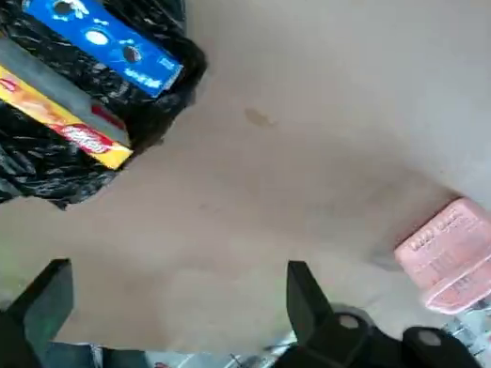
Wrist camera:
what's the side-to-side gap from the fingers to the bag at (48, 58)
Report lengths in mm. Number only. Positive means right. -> -192
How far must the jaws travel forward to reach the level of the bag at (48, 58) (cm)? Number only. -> 32.2
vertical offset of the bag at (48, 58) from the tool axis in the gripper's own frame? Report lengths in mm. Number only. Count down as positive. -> -124
